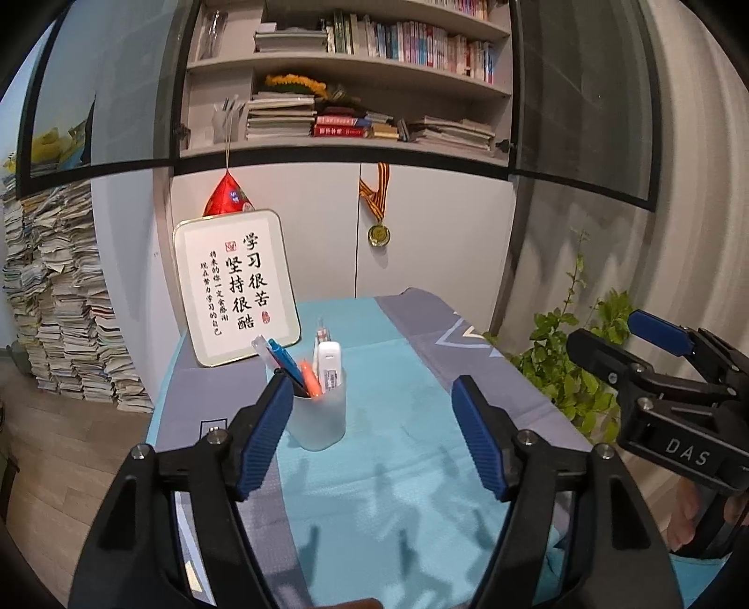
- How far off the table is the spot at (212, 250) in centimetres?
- 17.1 centimeters
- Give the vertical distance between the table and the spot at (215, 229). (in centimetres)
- 20.1 centimeters
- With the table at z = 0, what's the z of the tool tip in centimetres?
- 20.2 centimeters
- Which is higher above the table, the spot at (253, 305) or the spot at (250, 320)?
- The spot at (253, 305)
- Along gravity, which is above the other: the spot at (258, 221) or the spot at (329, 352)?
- The spot at (258, 221)
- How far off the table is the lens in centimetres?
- 29.3 centimeters
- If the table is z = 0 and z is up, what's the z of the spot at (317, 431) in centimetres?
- 3.5 centimeters
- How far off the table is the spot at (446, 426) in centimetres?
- 0.0 centimeters
